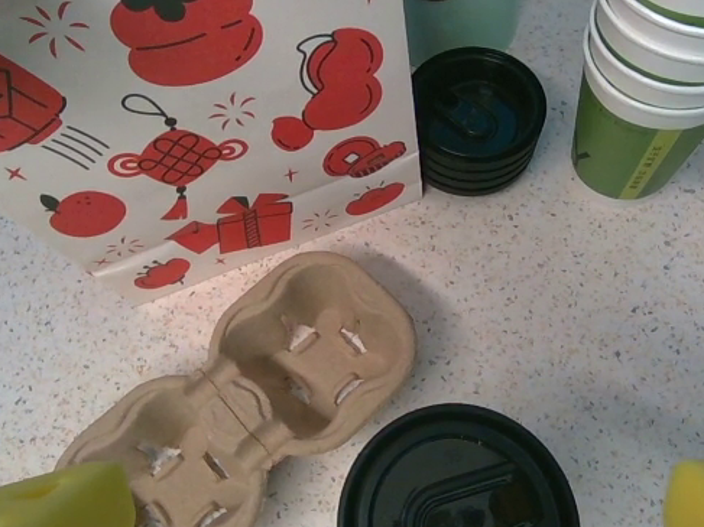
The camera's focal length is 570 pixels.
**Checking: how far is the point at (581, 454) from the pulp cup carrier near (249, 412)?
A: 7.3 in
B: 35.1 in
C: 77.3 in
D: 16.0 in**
A

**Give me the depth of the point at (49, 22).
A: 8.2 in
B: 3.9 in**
A

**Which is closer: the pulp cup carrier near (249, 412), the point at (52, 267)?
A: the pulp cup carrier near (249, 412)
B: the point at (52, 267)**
A

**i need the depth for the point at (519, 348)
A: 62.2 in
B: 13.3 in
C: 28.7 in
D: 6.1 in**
B

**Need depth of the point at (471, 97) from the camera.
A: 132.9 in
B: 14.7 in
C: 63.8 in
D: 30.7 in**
B

